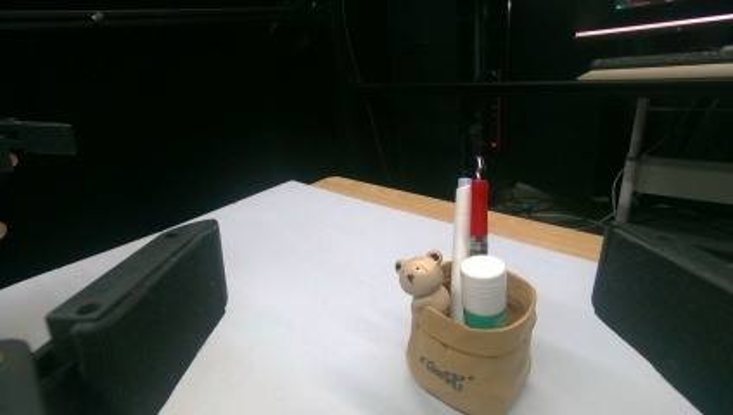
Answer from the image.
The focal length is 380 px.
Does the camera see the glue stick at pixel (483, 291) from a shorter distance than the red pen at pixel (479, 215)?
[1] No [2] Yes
2
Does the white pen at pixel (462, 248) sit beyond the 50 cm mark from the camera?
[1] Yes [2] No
2
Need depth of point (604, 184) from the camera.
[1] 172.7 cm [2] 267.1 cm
1
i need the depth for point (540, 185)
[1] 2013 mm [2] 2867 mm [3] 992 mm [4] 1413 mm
1
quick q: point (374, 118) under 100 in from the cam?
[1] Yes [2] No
1
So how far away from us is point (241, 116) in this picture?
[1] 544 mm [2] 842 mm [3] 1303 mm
3
